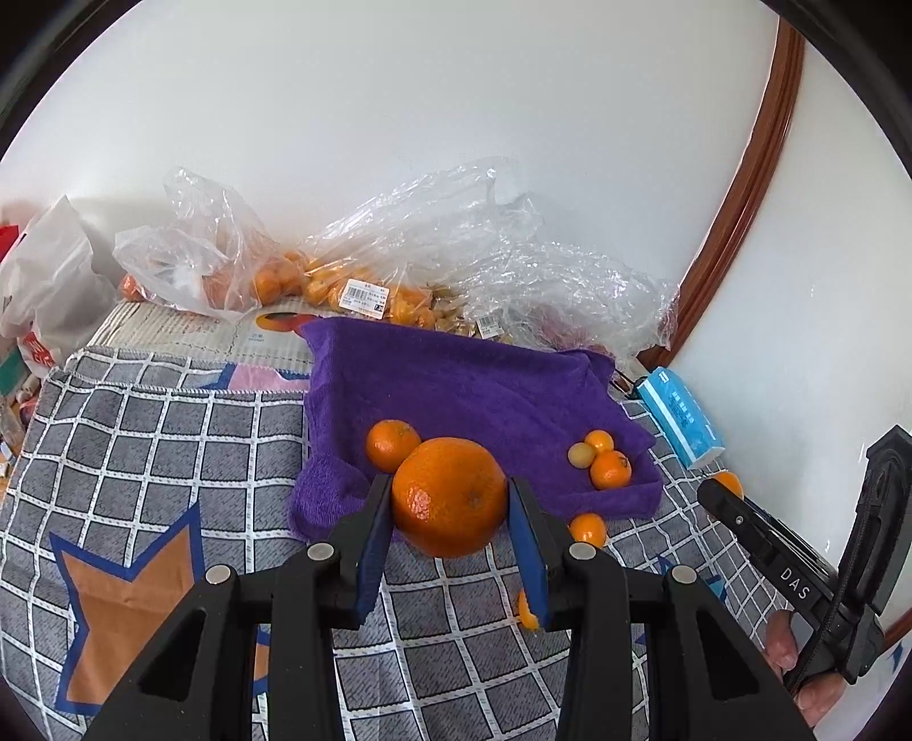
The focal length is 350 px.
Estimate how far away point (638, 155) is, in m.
0.416
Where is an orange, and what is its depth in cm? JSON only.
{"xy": [451, 484], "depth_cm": 10.5}
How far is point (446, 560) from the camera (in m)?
0.223
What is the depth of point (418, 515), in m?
0.101
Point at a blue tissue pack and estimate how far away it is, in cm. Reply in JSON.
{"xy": [666, 397], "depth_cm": 45.2}
